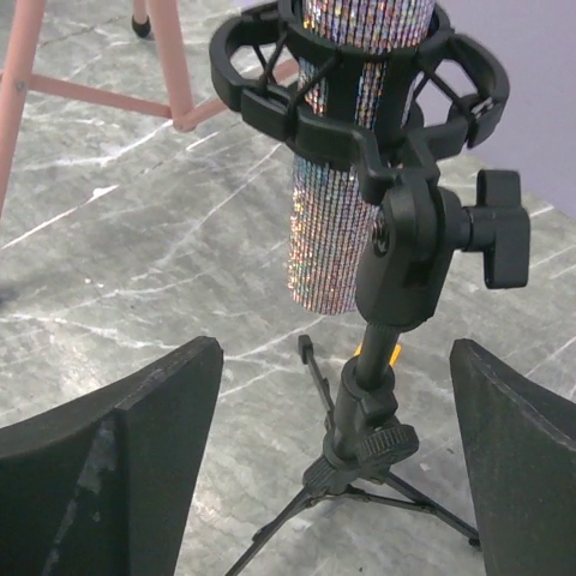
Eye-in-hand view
Q: how much do we shift the wrist sideways to center the fingers on the microphone at [376, 27]
I need it in metres. Use a full sentence.
A: The sideways correction needed to align the end effector with the microphone at [376, 27] is 0.012 m to the right.
Q: Need depth of the microphone at [376, 27] from the camera. I need it in metres. Use a full sentence.
A: The depth at the microphone at [376, 27] is 0.145 m.
Q: Could you tell me how far to the left or right the small tripod stand at [426, 227] is from the fingers (metres)? Use a full sentence.
A: For the fingers to line up with the small tripod stand at [426, 227], the hand should shift 0.023 m to the right.
Q: Give me the depth of the small tripod stand at [426, 227]. I need it in metres. Use a full sentence.
A: Measured from the camera, the small tripod stand at [426, 227] is 0.124 m away.
